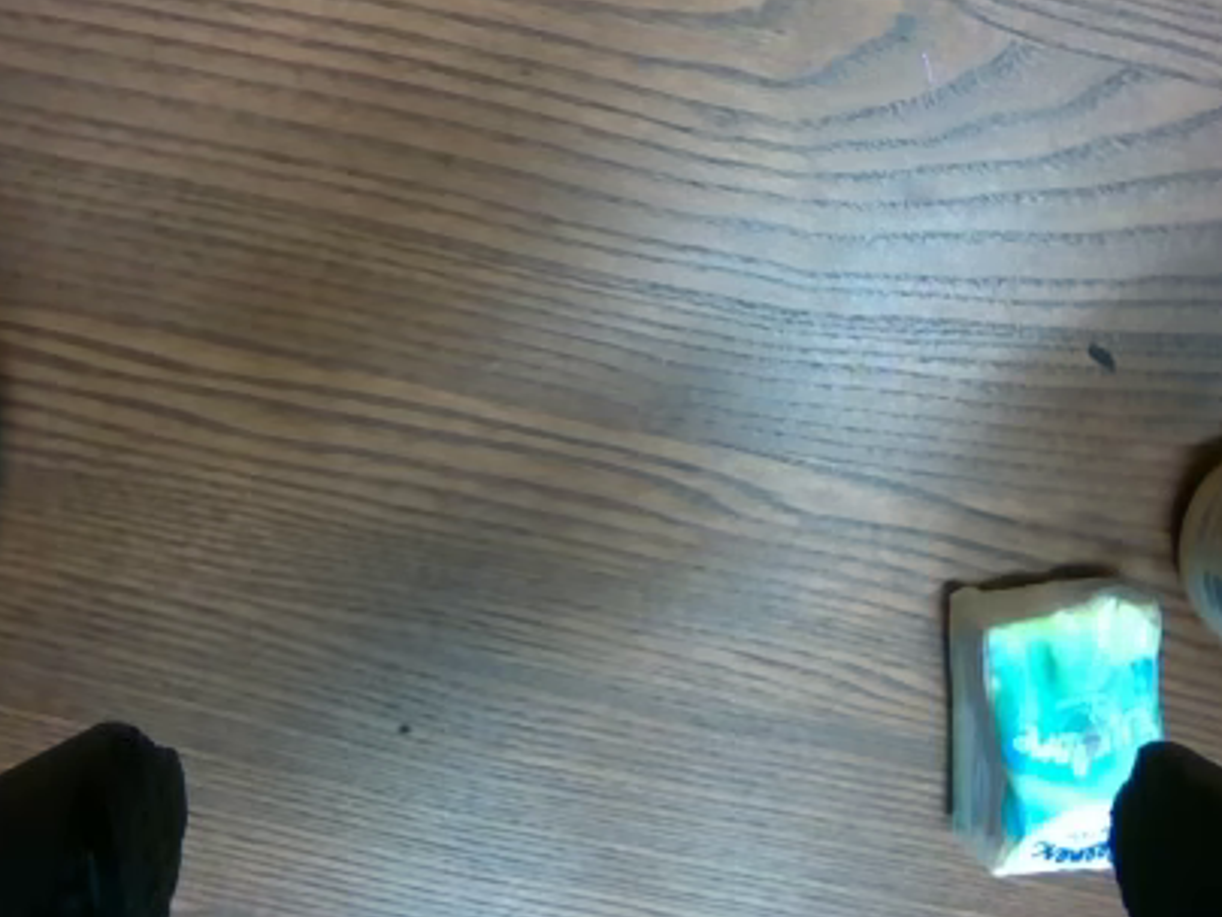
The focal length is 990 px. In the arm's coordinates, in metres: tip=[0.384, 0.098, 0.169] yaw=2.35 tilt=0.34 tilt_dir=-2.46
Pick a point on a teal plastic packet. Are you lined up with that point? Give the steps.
Teal plastic packet: at (1051, 643)
Where the gripper would land: (616, 485)
Error right in the image ≈ 0.111 m
Error up in the image ≈ -0.036 m
Image right, in the arm's axes = (cos(yaw), sin(yaw)) = (cos(2.35), sin(2.35)) = (-0.703, 0.711)
Image up, in the arm's axes = (-sin(yaw), cos(yaw)) = (-0.711, -0.703)
Move = error right × image right + error up × image up = 0.111 × (-0.703, 0.711) + (-0.036) × (-0.711, -0.703) = (-0.052, 0.104) m
Target = tip + move = (0.384, 0.098) + (-0.052, 0.104) = (0.332, 0.202) m
Distance to move = √((-0.052)² + 0.104²) = 0.116 m
Lined up (within 0.02 m)? 0.116 ≥ 0.02, so no
